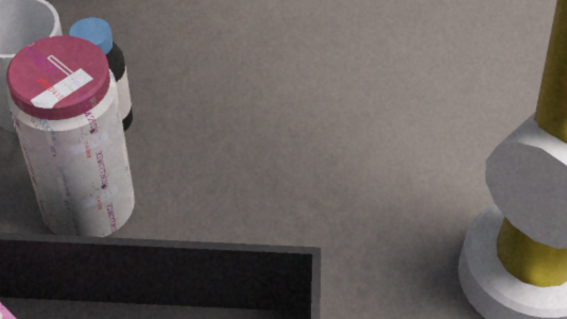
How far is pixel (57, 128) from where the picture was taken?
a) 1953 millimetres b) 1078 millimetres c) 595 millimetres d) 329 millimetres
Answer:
c
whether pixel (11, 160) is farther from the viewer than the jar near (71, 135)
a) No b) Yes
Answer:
b
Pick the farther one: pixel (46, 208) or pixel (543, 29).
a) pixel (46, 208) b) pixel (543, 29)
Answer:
b
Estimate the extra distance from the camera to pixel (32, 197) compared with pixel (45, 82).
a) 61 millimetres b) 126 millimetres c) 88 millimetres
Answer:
b
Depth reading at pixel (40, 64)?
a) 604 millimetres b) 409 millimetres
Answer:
a
